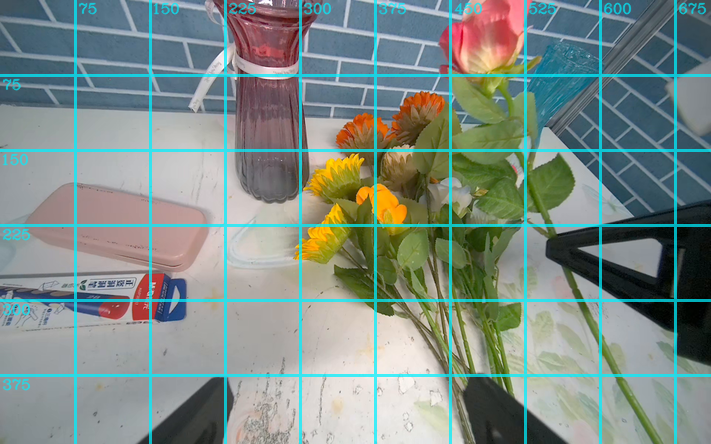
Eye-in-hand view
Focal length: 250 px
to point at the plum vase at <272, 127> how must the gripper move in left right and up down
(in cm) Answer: 8.5 centimetres to the left, 6.5 centimetres up.
